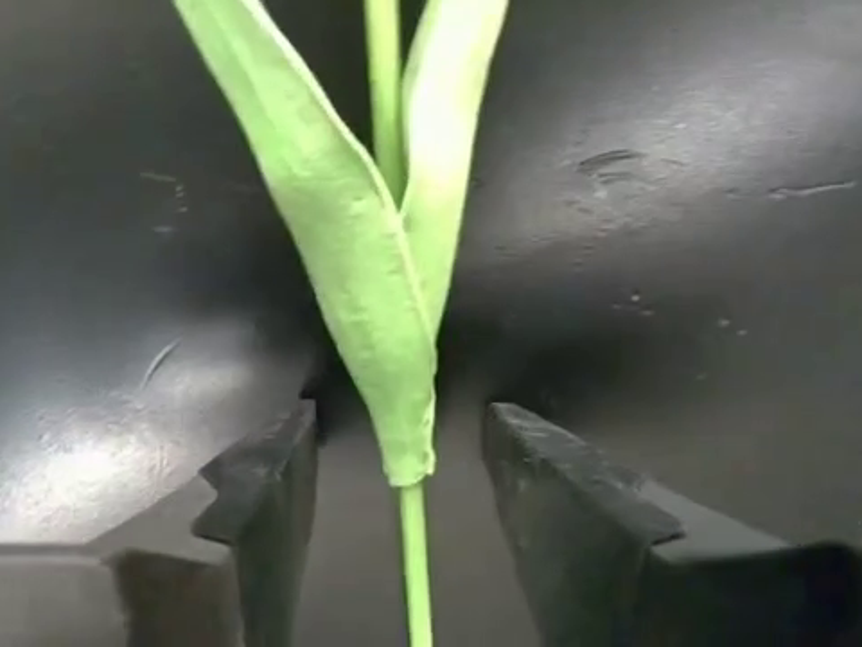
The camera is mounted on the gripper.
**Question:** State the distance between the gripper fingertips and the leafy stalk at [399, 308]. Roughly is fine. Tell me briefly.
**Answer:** The separation between the fingertips and the leafy stalk at [399, 308] measures 0.03 metres.

